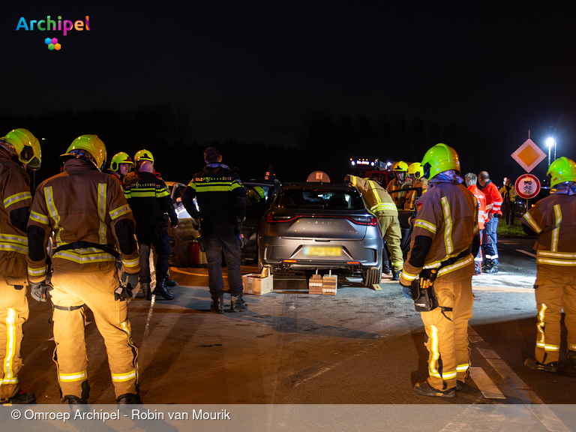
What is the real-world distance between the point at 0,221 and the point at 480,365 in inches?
163

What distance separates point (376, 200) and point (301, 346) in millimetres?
3827

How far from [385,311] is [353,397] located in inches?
101

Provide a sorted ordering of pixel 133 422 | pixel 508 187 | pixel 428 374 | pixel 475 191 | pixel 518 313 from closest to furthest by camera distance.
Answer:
pixel 133 422 < pixel 428 374 < pixel 518 313 < pixel 475 191 < pixel 508 187

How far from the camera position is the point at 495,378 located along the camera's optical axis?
3877 millimetres

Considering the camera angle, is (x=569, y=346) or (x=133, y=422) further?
(x=569, y=346)

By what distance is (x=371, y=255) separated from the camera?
6.56 m

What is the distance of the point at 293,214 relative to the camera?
6.59 m

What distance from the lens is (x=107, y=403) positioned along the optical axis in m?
3.36

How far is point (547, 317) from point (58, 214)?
4078 mm

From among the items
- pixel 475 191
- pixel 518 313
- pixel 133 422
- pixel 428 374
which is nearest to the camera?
pixel 133 422

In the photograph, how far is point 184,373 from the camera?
3922mm

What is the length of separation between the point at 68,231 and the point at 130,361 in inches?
39.2

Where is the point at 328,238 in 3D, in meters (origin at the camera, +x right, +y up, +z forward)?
(0.57, -0.32, 6.48)

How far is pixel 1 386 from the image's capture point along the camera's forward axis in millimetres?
3320

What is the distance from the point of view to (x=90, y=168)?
3283mm

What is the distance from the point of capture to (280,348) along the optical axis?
4.56 metres

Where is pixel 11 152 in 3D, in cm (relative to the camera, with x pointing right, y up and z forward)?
(-213, 49, 355)

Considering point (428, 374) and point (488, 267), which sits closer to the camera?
point (428, 374)

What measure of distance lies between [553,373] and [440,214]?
191 centimetres

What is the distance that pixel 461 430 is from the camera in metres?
3.04

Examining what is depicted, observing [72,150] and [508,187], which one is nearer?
[72,150]

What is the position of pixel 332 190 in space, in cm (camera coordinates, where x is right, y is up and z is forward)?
(68, 38, 705)
